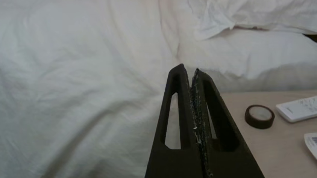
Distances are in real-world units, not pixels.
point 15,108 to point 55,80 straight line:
4.0 in
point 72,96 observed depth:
19.2 in
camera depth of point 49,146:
20.0 in
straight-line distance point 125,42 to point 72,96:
6.0 in
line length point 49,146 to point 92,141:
3.6 in
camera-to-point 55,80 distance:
19.4 in
